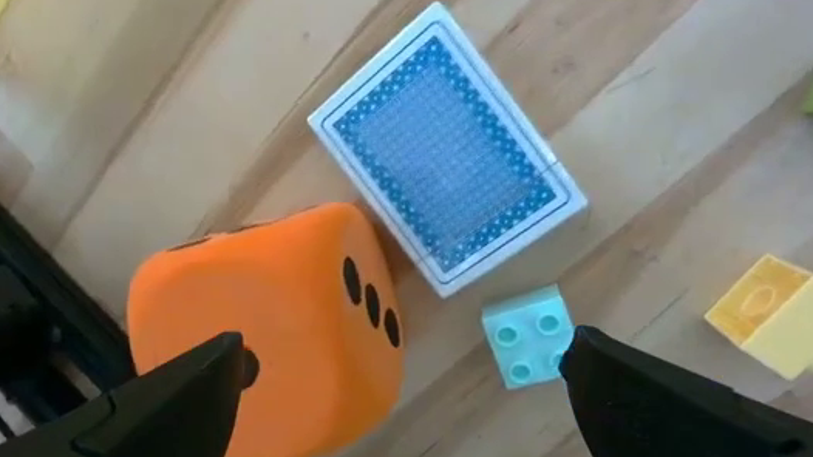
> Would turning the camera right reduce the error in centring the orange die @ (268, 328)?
no
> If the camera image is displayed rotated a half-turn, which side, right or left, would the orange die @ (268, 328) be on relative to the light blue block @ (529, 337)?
right
